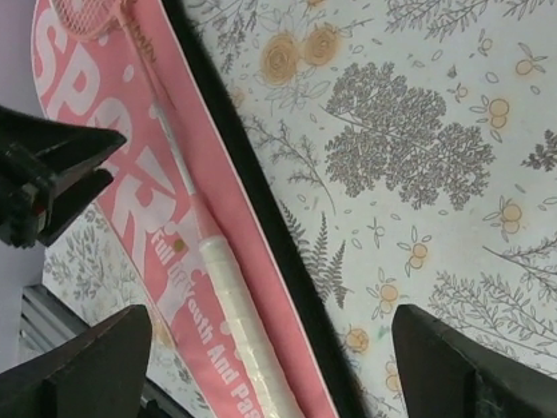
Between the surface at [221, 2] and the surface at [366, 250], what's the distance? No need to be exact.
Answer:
25 centimeters
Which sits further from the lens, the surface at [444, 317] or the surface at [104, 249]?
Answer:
The surface at [104, 249]
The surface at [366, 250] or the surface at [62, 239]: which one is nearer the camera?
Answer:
The surface at [366, 250]
